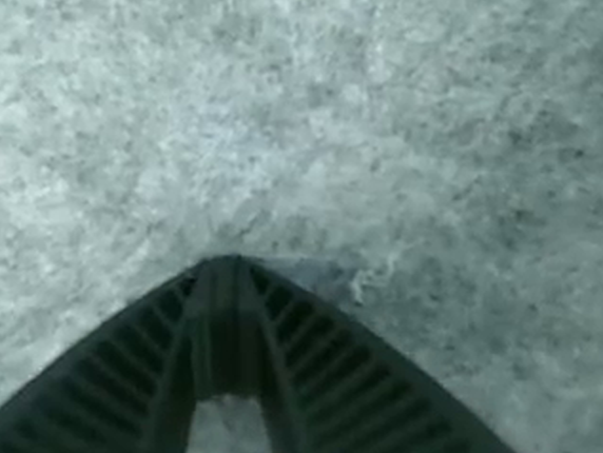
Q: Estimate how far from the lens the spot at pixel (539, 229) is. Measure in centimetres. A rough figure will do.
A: Approx. 14 centimetres.
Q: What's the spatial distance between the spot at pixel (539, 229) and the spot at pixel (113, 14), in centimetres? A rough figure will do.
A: Approx. 8 centimetres.
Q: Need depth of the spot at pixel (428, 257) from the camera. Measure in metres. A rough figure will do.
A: Approx. 0.14 metres.
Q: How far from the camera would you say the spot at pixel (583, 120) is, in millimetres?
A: Approx. 137 millimetres.
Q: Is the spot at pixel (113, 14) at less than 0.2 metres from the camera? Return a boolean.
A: True
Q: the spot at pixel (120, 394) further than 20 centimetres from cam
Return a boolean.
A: False
